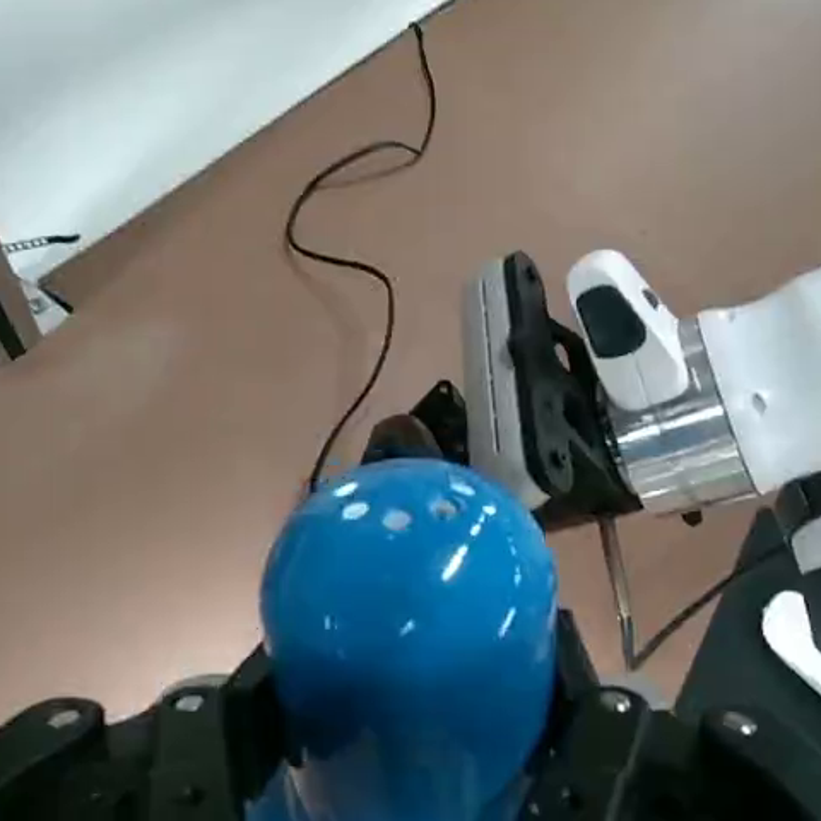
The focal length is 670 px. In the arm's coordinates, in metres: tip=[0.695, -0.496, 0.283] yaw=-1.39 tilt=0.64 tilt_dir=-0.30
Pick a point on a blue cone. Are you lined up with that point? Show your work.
Blue cone: at (411, 602)
Where the gripper would land if lowered vertically: (431, 635)
Offset right in the picture: about -0.018 m
Offset up in the picture: about -0.002 m
Picture right, in the arm's axes = (cos(yaw), sin(yaw)) = (cos(-1.39), sin(-1.39)) = (0.180, -0.984)
Picture up, in the arm's axes = (-sin(yaw), cos(yaw)) = (0.984, 0.180)
Move = offset right * picture right + offset up * picture up = -0.018 * (0.180, -0.984) + (-0.002) * (0.984, 0.180) = (-0.005, 0.017) m
Goal = tip + move = (0.695, -0.496) + (-0.005, 0.017) = (0.690, -0.479) m
Distance to move = sqrt((-0.005)^2 + 0.017^2) = 0.018 m
Lined up (within 0.02 m)? 0.018 < 0.02, so yes
